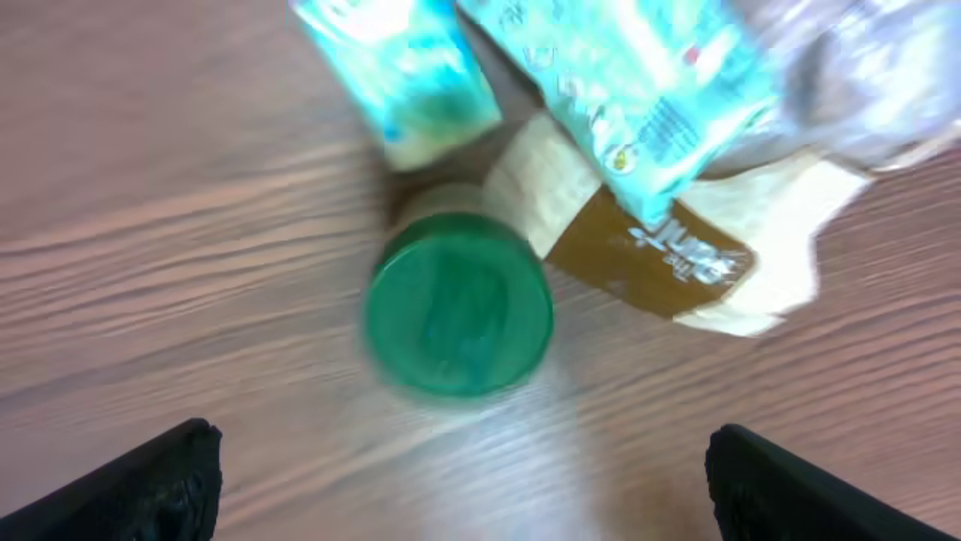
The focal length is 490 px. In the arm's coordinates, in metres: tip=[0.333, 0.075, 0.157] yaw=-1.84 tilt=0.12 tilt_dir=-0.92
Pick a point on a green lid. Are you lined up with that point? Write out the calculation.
Green lid: at (458, 301)
Spot straight below the gripper: (460, 291)
Error right in the picture ≈ -0.001 m
Error up in the picture ≈ -0.004 m
Picture right, in the arm's axes = (cos(yaw), sin(yaw)) = (cos(-1.84), sin(-1.84)) = (-0.266, -0.964)
Picture up, in the arm's axes = (-sin(yaw), cos(yaw)) = (0.964, -0.266)
Move = error right × picture right + error up × picture up = -0.001 × (-0.266, -0.964) + (-0.004) × (0.964, -0.266) = (-0.004, 0.002) m
New position = tip + move = (0.333, 0.075) + (-0.004, 0.002) = (0.329, 0.077) m
Length of the move = √((-0.004)² + 0.002²) = 0.004 m
Lined up (within 0.02 m)? 0.004 < 0.02, so yes
